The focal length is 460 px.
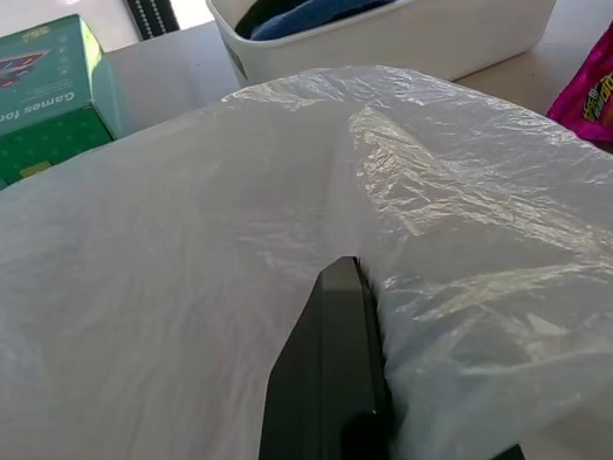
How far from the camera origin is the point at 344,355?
0.210 feet

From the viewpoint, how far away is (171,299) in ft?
0.399

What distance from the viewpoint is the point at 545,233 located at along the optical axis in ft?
0.271

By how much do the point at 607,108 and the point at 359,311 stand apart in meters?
0.345

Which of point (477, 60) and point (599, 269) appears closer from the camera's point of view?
point (599, 269)

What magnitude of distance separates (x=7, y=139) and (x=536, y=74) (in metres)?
0.397

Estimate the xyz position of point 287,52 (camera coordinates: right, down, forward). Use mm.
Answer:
(-13, -121, 314)

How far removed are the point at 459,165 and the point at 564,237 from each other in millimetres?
47

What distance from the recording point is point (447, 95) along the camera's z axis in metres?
0.151

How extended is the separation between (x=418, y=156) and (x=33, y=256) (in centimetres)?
11.5

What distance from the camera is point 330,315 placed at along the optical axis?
0.071 metres

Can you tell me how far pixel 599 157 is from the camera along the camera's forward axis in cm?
12.0

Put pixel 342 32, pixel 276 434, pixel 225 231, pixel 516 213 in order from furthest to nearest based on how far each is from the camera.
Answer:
pixel 342 32, pixel 225 231, pixel 516 213, pixel 276 434

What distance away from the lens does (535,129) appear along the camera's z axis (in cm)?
13.2

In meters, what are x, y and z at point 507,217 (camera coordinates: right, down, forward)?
(0.038, -0.002, 0.086)

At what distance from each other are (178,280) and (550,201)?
9.6 cm

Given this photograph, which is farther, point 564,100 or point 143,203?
point 564,100

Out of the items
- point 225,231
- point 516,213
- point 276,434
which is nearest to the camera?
point 276,434

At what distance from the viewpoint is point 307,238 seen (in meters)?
0.126

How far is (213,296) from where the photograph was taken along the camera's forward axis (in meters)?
0.119

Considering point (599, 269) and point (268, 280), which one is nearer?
point (599, 269)

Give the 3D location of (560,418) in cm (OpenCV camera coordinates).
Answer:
(3.4, 2.6, 6.0)

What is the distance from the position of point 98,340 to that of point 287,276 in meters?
0.050
